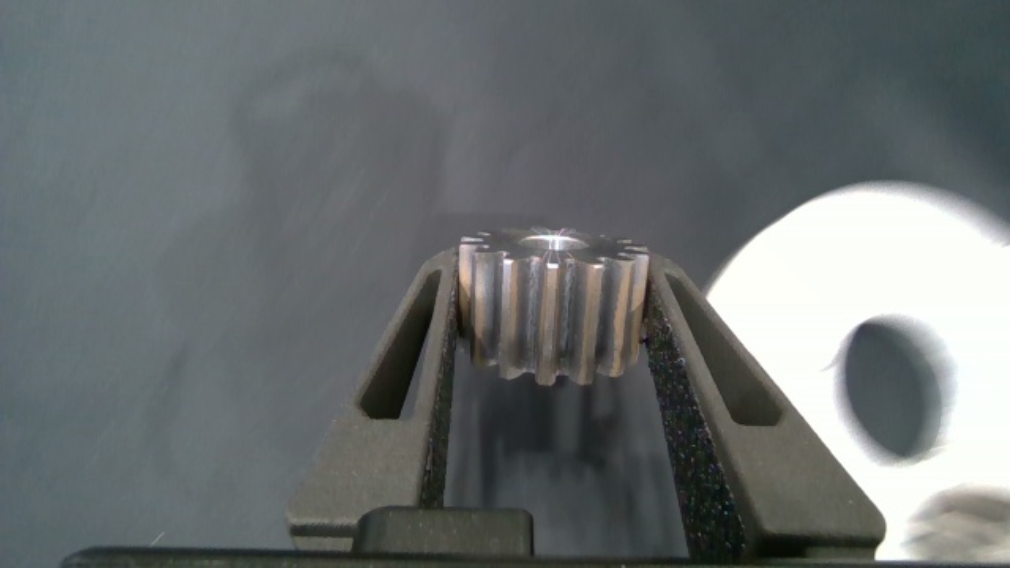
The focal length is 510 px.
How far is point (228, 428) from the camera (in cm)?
15.0
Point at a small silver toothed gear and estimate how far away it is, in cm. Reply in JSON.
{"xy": [553, 283], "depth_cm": 10.1}
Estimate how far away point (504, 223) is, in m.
0.169
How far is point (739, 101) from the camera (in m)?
0.187
